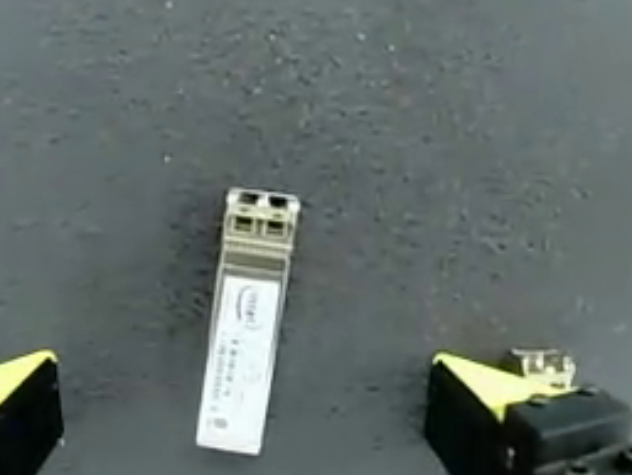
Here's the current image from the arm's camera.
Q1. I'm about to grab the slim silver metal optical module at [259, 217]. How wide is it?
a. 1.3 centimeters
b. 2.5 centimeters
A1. a. 1.3 centimeters

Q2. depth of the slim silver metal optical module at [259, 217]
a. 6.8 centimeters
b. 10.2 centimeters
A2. b. 10.2 centimeters

